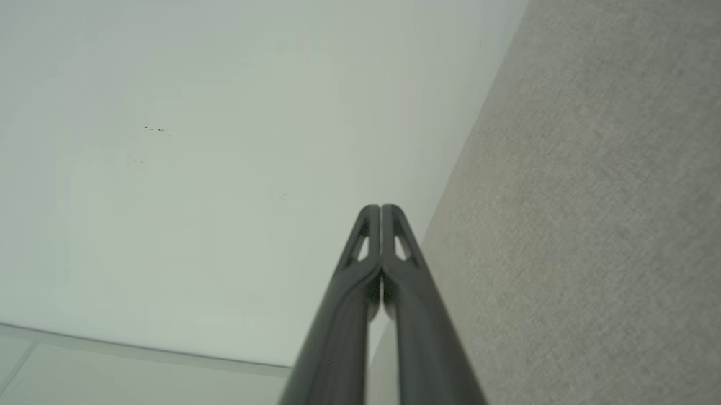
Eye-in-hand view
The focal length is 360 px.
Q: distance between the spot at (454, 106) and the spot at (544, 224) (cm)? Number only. 41.3
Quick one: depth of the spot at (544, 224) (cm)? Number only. 23.2
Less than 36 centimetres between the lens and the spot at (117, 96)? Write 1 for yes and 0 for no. 0
